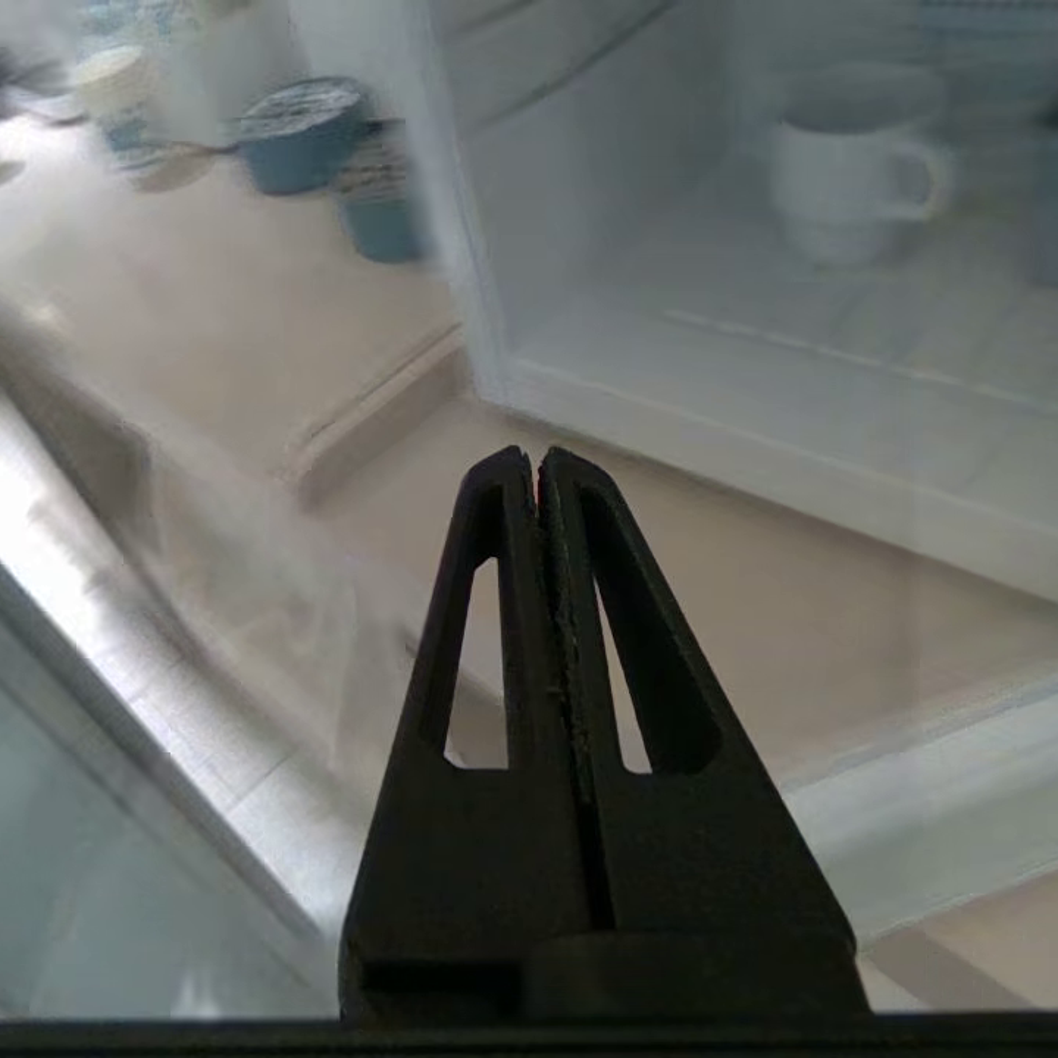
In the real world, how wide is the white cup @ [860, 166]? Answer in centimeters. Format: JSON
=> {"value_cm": 8.0}
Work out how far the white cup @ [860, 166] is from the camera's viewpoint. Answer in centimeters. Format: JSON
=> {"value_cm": 42.8}
